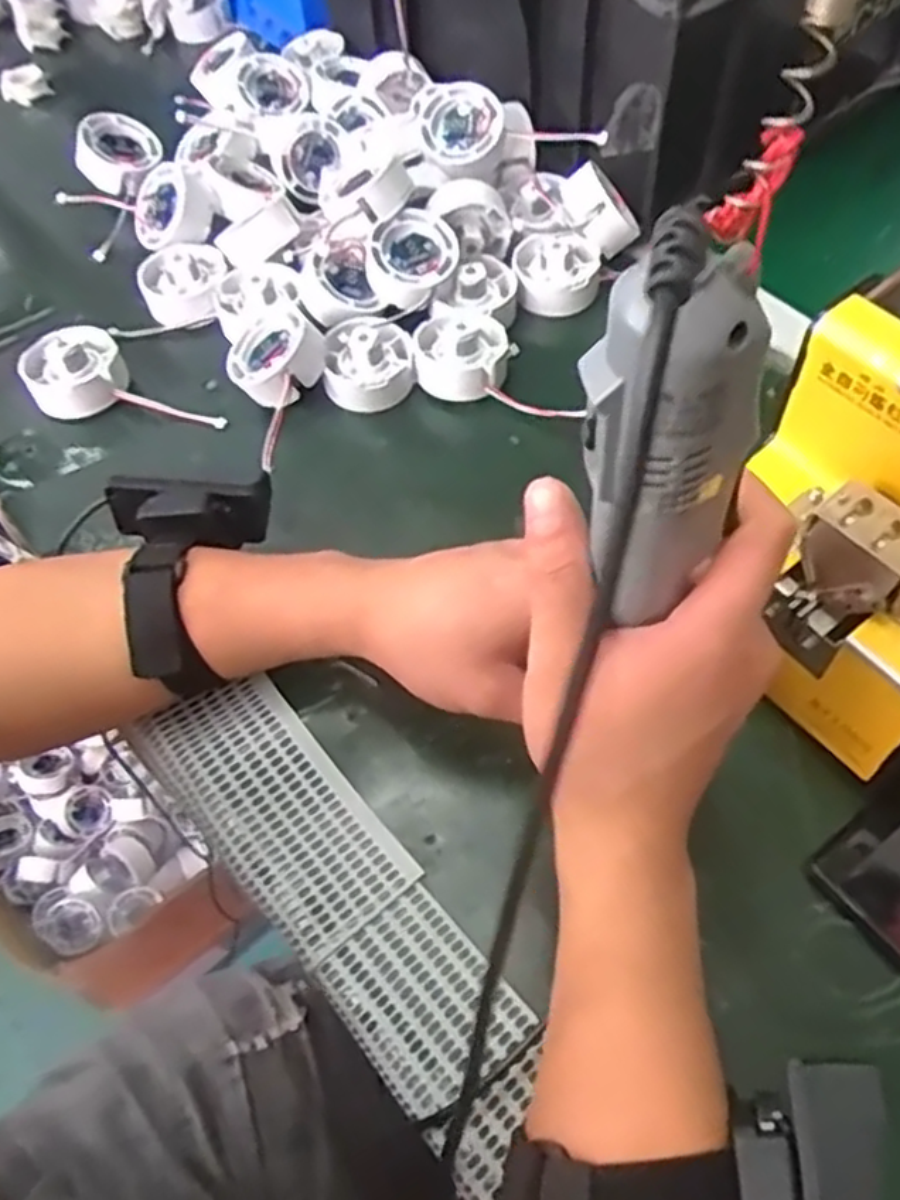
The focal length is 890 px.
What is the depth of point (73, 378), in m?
0.516
